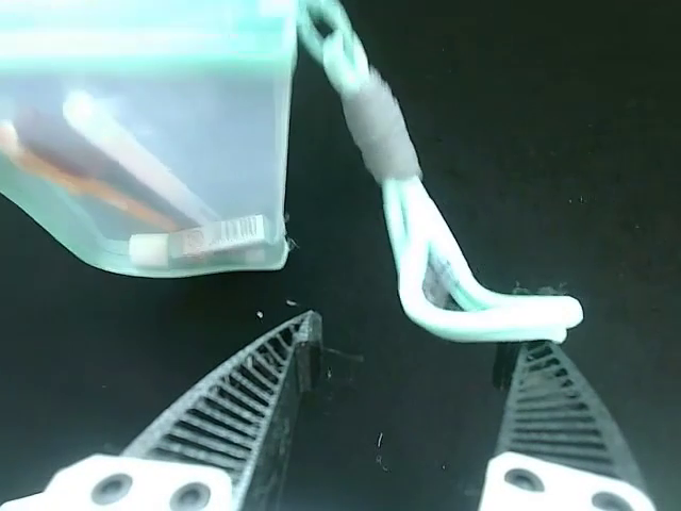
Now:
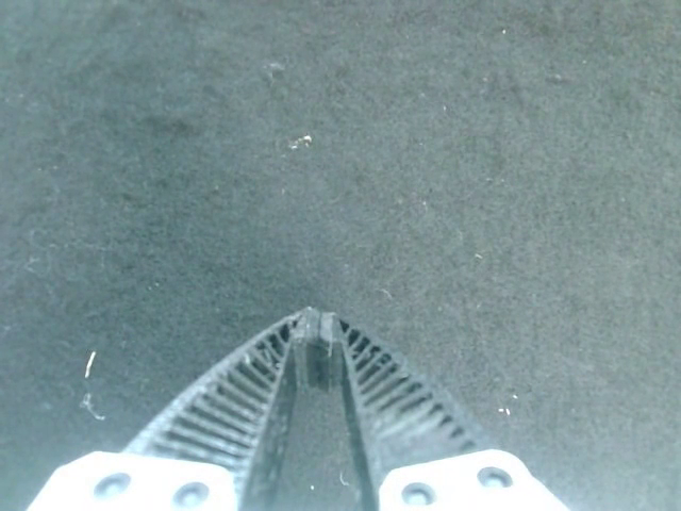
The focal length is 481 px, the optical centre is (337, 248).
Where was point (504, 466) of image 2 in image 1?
on the gripper
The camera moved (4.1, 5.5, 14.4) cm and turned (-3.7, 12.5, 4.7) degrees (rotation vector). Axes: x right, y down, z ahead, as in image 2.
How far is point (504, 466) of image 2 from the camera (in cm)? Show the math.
In image 1: it moves with the camera, so can't triangulate
Estimated depth ~ 7.8 cm
